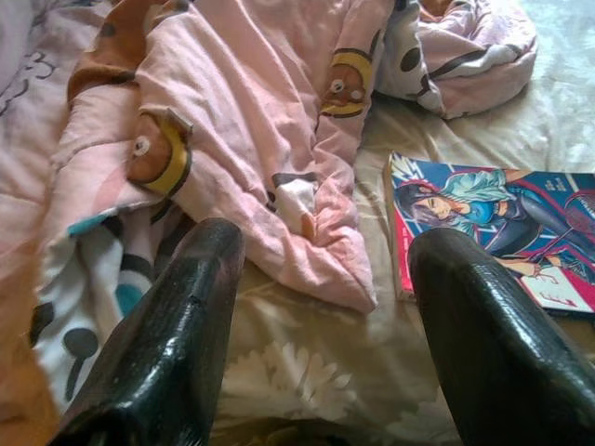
How far is it from the book at (494, 224) over to the spot at (425, 242)? Measure in cm. Round it. Just the number.
28
How far is it from the spot at (195, 342) over to the spot at (468, 163)? Measure in cm. Round it. Just the number.
39
How far is it from the spot at (323, 118) over to the spot at (562, 33)? Measure in cm. Round it. Just the number.
52
How far is it from the spot at (300, 259) over to the spot at (17, 358)? Measure in cm. Round it. Just the number.
19
At what distance from the camera does the spot at (17, 358) appear? Measure in cm. Round it. Just the number.
24
Figure out the depth difference between the book at (494, 224) and the closer spot at (425, 242)
Measure in cm. Round it. Just the number.
24
